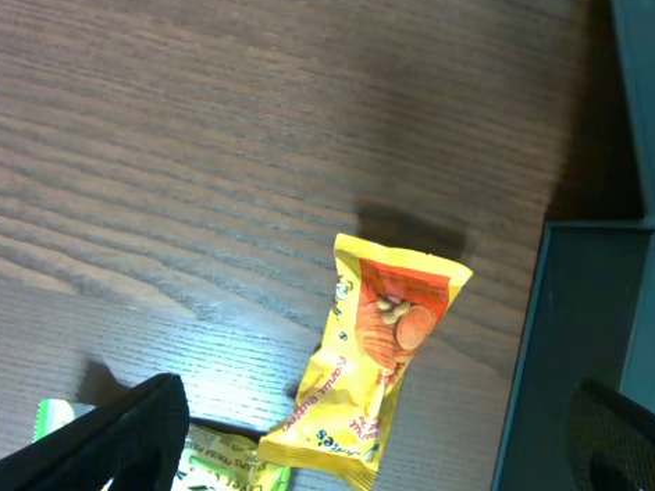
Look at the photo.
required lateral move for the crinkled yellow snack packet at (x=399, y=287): Right
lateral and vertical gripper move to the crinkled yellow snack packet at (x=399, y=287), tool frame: Right by 1.2 cm; down by 3.4 cm
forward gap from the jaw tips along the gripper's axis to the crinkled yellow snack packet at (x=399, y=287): 9.9 cm
